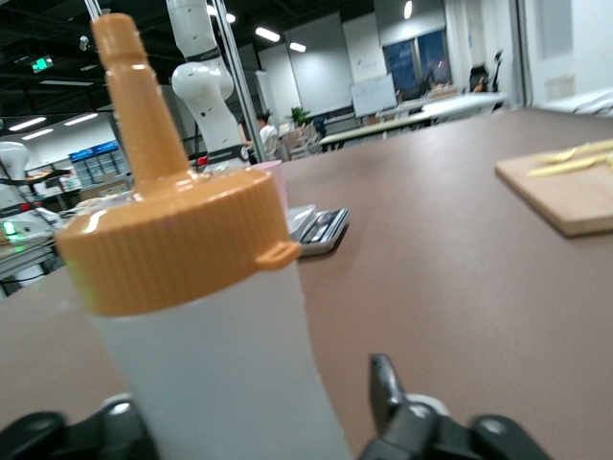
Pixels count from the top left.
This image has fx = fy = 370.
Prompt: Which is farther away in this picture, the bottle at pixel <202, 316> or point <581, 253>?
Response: Point <581, 253>.

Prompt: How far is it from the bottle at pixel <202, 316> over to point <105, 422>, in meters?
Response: 0.059 meters.

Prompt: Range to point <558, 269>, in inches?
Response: 12.0 inches.

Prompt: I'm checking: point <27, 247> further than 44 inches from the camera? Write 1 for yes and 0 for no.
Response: 1

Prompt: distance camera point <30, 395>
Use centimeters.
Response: 32.4 centimeters.

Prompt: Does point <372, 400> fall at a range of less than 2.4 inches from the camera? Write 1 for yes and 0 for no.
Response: 0

